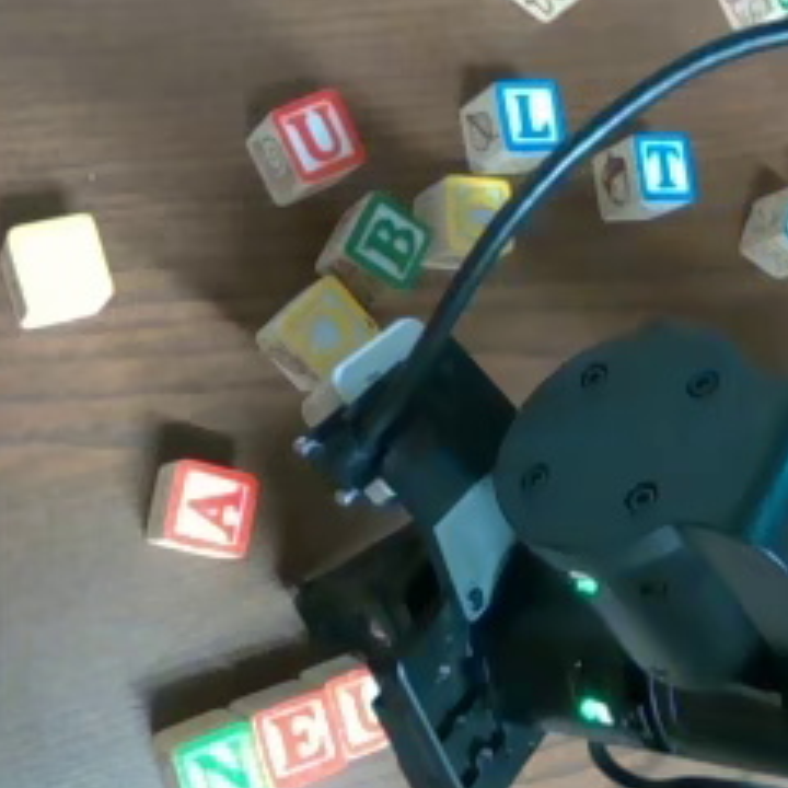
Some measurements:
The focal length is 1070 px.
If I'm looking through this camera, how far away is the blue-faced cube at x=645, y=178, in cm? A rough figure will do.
46 cm.
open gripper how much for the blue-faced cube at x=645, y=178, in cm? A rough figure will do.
4 cm.
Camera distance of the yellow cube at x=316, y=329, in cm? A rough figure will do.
40 cm.
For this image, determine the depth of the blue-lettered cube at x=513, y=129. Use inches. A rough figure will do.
17 in.
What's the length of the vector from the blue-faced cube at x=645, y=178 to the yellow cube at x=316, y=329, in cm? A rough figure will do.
17 cm.
